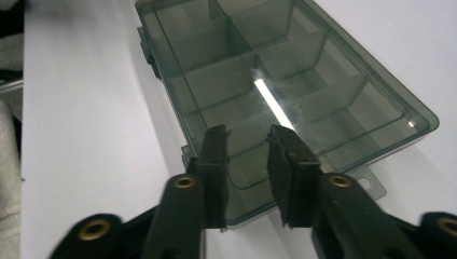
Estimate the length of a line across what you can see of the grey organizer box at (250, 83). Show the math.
Actual size ≈ 13.7 cm
Opposite edges: (178, 117), (352, 37)
Size in the image = sqrt((352 - 178)^2 + (117 - 37)^2) = 192 px
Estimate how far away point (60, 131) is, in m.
0.193
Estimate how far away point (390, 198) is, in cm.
15.6
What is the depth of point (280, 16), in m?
0.210
